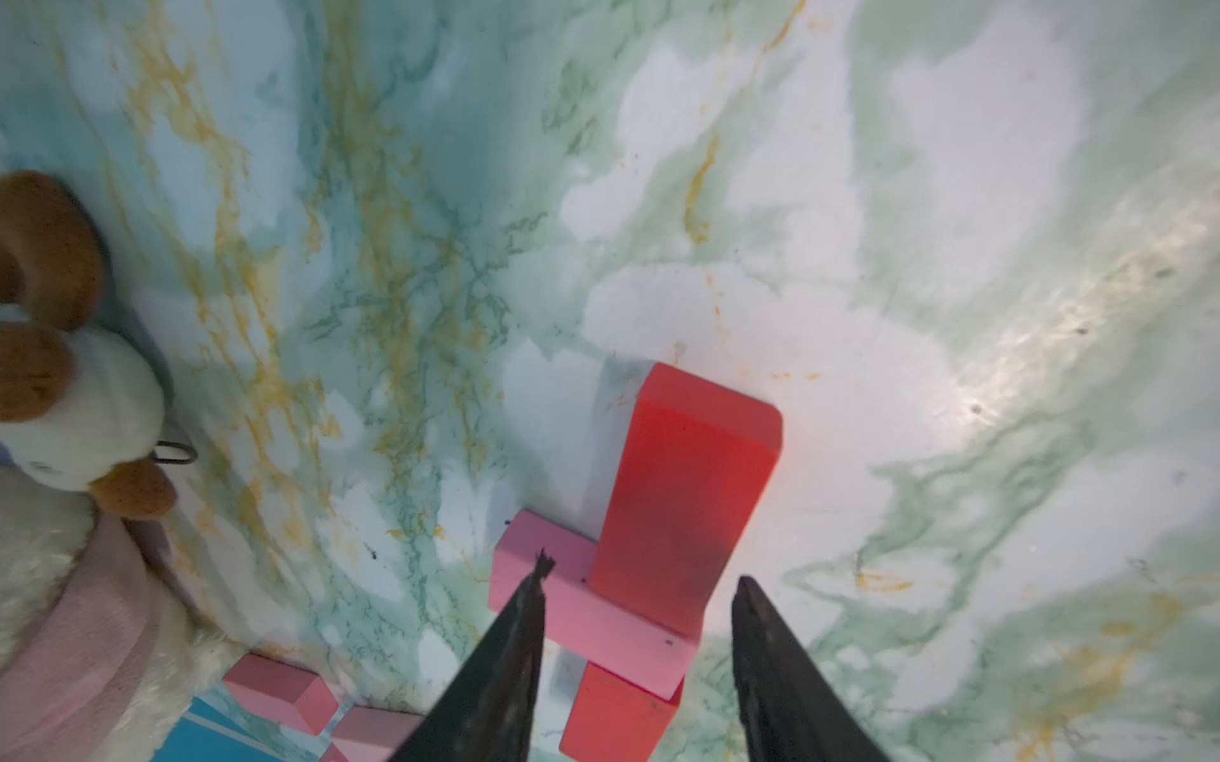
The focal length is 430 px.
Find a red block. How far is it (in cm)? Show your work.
Location: (620, 718)
Edge pixels: (573, 709), (665, 732)
Size in pixels = √((665 - 573)² + (732 - 709)²) = 95 px
Physical size ≈ 3.0 cm
Distance = focal length × physical size / size in pixels = 430 × 3.0 / 95 = 13.6 cm
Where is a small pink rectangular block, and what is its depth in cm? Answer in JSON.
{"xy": [370, 734], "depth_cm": 21.4}
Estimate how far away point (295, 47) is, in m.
0.093
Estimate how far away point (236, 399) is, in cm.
15.3
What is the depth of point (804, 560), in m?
0.108
